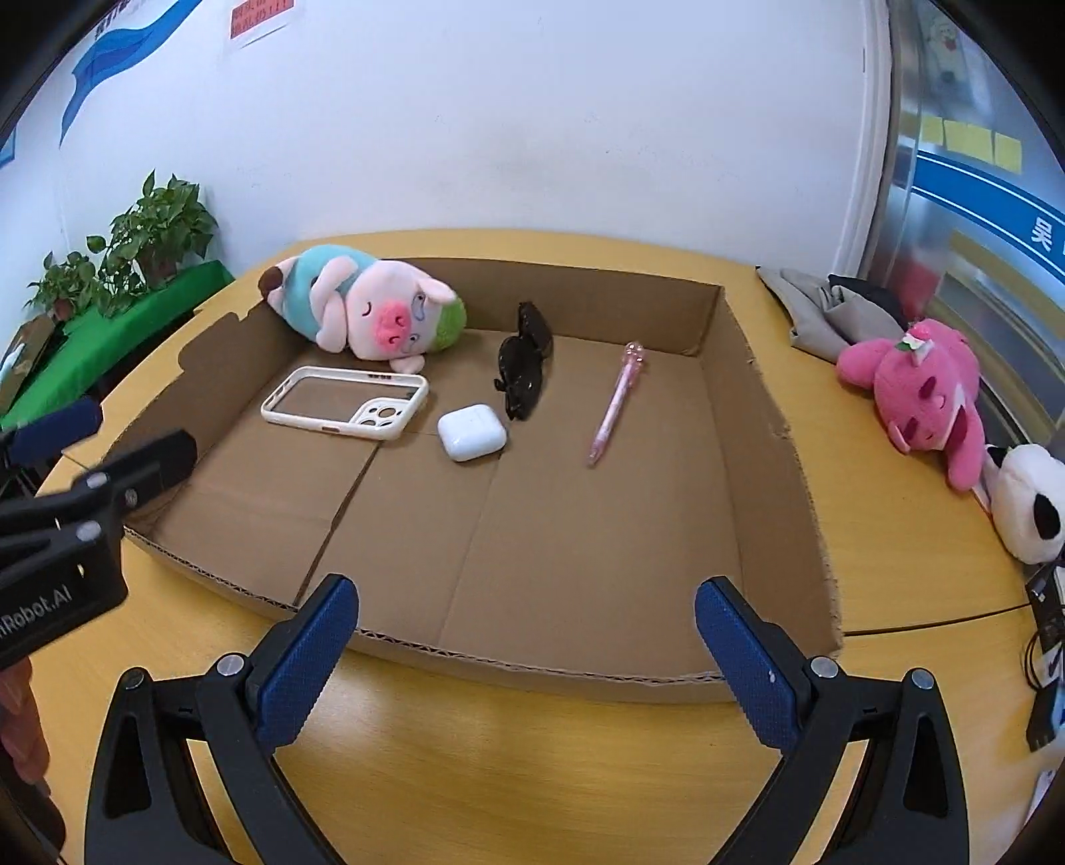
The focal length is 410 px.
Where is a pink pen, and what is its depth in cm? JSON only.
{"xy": [616, 400], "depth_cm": 31.8}
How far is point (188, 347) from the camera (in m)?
0.246
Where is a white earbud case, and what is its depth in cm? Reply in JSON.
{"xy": [471, 433], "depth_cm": 27.8}
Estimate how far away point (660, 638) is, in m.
0.194
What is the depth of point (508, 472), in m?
0.276
